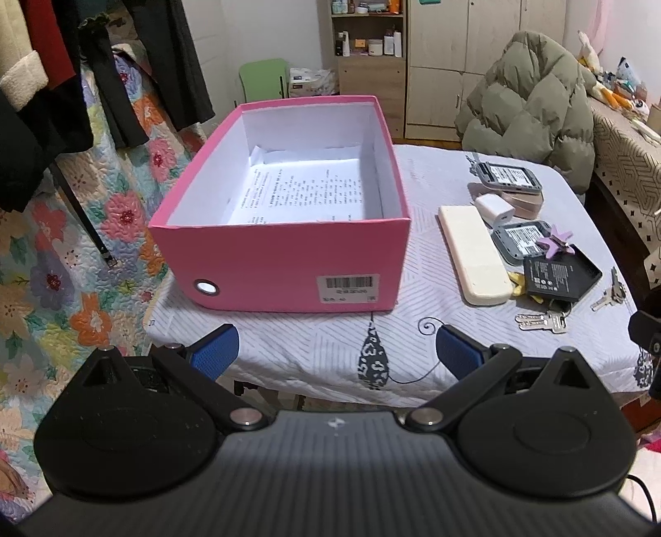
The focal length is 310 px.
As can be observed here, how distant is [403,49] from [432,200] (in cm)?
178.7

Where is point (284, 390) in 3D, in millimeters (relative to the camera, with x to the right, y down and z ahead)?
(-44, 126, 266)

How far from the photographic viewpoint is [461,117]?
131.7cm

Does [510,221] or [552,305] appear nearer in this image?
[552,305]

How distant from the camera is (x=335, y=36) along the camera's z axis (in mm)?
1669

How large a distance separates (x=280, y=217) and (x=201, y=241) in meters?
0.170

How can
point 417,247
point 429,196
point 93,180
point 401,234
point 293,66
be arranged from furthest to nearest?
1. point 293,66
2. point 93,180
3. point 429,196
4. point 417,247
5. point 401,234

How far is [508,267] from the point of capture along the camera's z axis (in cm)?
30.2

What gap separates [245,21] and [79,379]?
2.495 metres

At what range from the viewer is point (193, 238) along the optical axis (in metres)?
0.216

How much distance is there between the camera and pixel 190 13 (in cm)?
128.7

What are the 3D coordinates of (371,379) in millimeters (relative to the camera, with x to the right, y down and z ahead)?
(32, 101, 236)

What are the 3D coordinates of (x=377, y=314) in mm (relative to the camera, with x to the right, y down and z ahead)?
(41, 54, 274)

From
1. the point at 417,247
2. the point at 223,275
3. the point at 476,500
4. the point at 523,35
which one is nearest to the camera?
the point at 476,500

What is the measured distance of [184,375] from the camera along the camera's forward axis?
7.3 centimetres

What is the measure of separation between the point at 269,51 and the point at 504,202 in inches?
89.32

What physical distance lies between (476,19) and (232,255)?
2.060 m

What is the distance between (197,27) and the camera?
140.6cm

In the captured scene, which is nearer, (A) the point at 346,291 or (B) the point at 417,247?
(A) the point at 346,291

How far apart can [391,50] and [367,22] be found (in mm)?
261

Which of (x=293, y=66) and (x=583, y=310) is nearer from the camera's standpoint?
(x=583, y=310)

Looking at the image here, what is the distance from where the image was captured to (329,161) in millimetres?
443

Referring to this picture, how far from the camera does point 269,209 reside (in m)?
0.394
